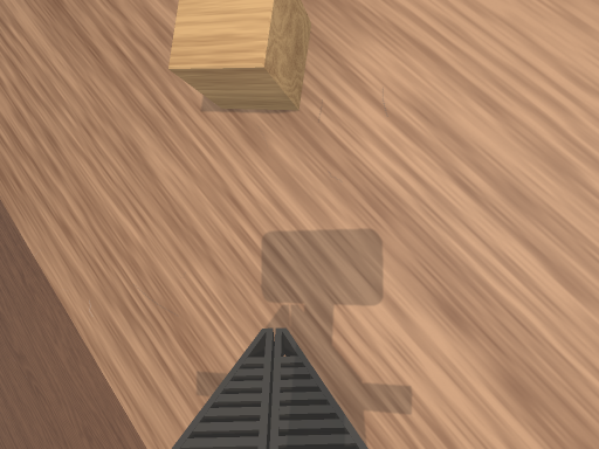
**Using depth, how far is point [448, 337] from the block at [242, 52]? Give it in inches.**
Around 6.4 inches.

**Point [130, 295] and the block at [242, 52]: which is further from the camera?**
It would be point [130, 295].

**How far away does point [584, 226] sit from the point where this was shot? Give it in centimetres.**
15.1 centimetres, roughly.

